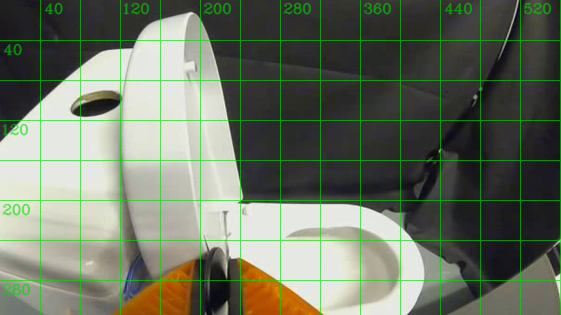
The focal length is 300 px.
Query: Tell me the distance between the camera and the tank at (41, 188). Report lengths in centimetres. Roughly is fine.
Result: The scene depth at the tank at (41, 188) is 15 centimetres.
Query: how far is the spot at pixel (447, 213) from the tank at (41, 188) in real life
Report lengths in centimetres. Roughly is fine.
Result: The actual distance between the tank at (41, 188) and the spot at pixel (447, 213) is close to 134 centimetres.
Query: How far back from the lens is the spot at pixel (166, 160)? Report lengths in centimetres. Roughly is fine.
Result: By my estimate, the spot at pixel (166, 160) is 13 centimetres from the camera.
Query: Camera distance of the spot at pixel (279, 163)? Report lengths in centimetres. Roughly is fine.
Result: The distance from the camera to the spot at pixel (279, 163) is 94 centimetres.
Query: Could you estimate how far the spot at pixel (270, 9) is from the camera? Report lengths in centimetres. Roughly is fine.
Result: The estimated depth of the spot at pixel (270, 9) from the camera is 60 centimetres.
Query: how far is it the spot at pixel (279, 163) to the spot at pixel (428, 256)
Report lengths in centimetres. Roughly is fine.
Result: The vector from the spot at pixel (279, 163) to the spot at pixel (428, 256) has a length of 82 centimetres.
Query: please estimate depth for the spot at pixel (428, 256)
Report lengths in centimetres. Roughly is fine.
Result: The z-distance from the camera to the spot at pixel (428, 256) is 113 centimetres.
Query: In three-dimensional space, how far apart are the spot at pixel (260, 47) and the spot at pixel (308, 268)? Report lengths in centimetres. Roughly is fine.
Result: The real-world distance between the spot at pixel (260, 47) and the spot at pixel (308, 268) is approximately 59 centimetres.
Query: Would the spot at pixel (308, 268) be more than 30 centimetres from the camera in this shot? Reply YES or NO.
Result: YES
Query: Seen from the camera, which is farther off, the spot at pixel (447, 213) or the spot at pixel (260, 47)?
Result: Ranking the spot at pixel (447, 213) and the spot at pixel (260, 47) by depth, the farther comes out as the spot at pixel (447, 213).
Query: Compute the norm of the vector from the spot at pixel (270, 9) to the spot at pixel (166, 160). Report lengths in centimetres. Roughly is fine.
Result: As the crow flies, the spot at pixel (270, 9) to the spot at pixel (166, 160) is 60 centimetres.
